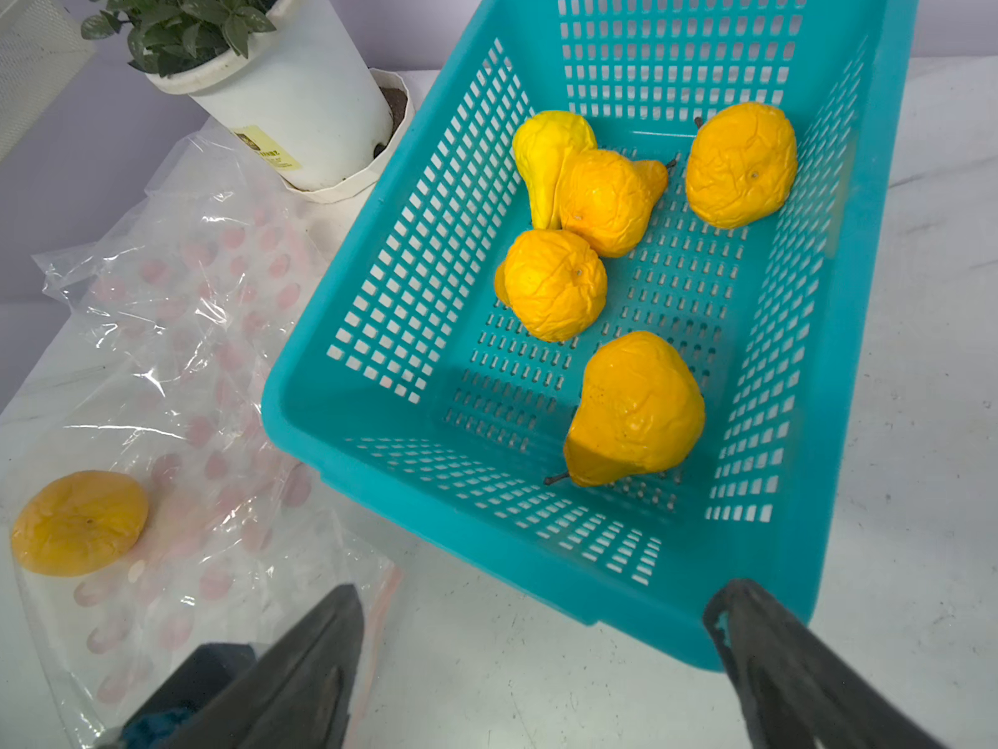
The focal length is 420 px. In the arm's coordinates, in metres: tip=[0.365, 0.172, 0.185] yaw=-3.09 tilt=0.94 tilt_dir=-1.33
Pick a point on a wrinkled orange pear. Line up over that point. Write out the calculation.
Wrinkled orange pear: pixel (78, 522)
Spot straight below the gripper: (587, 599)
Offset right in the picture ~ -0.392 m
Offset up in the picture ~ 0.041 m
Picture right, in the arm's axes = (cos(yaw), sin(yaw)) = (cos(-3.09), sin(-3.09)) = (-0.999, -0.052)
Picture up, in the arm's axes = (-sin(yaw), cos(yaw)) = (0.052, -0.999)
Move = offset right * picture right + offset up * picture up = -0.392 * (-0.999, -0.052) + 0.041 * (0.052, -0.999) = (0.394, -0.021) m
Target = tip + move = (0.365, 0.172) + (0.394, -0.021) = (0.759, 0.151) m
Length of the move = sqrt(0.394**2 + (-0.021)**2) = 0.395 m
Lined up before moving (within 0.02 m)? 0.395 >= 0.02, so no
